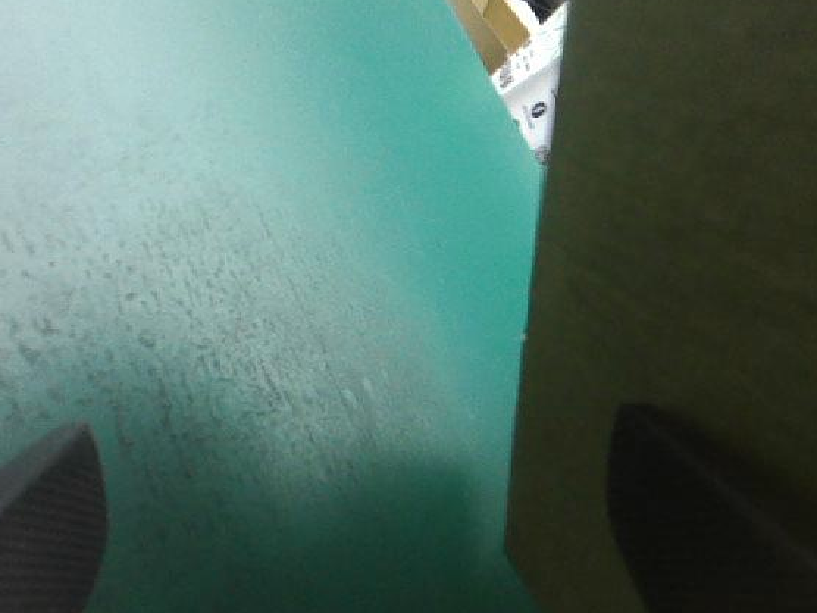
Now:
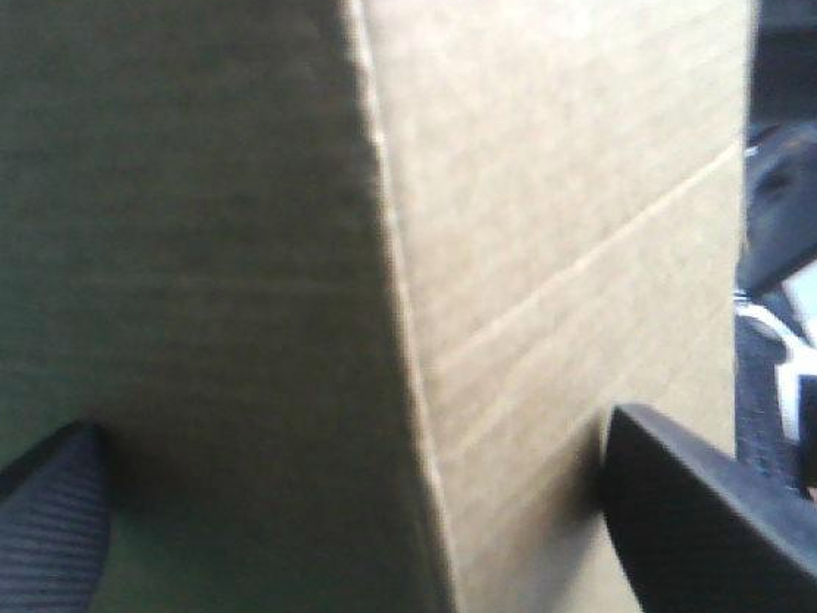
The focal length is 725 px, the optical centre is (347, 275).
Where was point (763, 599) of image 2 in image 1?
on the gripper
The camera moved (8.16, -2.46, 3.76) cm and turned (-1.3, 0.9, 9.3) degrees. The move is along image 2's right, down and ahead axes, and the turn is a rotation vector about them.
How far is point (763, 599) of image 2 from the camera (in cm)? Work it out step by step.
Match in image 1: it moves with the camera, so can't triangulate
Depth by eye ≈ 7.8 cm
